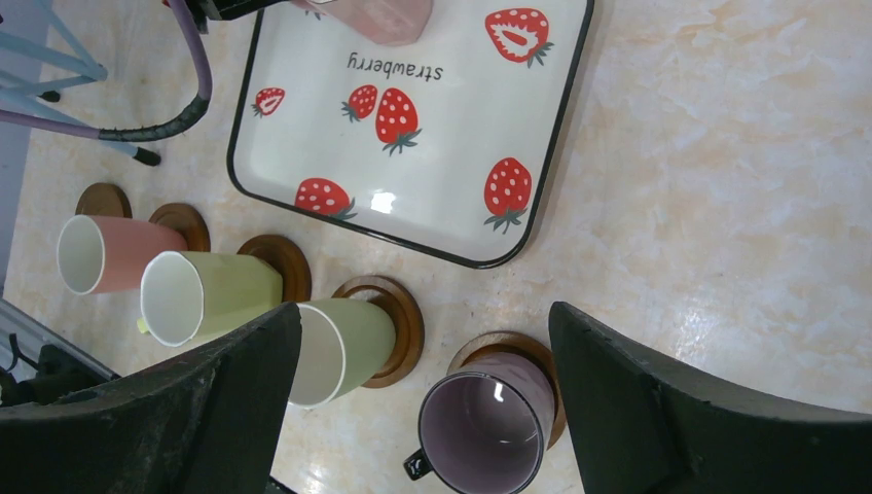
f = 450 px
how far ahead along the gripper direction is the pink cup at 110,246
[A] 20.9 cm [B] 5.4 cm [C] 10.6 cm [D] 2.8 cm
A
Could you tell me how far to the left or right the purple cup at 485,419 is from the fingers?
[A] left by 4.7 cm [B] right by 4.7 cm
B
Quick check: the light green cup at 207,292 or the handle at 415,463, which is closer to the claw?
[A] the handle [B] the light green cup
A
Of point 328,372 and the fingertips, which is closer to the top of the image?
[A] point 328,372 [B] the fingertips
B
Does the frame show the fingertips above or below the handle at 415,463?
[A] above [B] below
A
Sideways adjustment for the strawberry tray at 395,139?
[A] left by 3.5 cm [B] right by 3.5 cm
A
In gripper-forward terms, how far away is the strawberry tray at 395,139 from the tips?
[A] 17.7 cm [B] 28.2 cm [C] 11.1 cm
B
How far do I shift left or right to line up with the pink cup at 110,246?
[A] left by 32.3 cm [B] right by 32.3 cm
A
